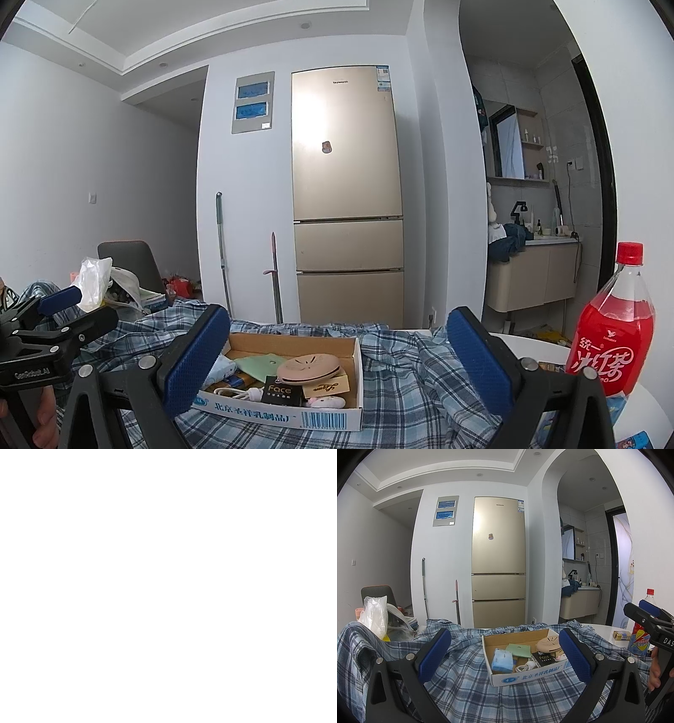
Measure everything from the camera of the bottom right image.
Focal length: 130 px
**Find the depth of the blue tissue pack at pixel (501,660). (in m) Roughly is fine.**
~0.24 metres

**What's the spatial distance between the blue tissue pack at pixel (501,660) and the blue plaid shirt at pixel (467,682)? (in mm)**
~95 millimetres

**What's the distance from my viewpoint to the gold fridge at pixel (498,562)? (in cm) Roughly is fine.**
~119 centimetres

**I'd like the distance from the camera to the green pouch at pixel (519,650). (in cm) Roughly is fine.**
~34 centimetres

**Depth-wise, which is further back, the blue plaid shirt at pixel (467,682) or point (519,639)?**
point (519,639)

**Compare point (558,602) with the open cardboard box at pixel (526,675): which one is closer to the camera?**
the open cardboard box at pixel (526,675)

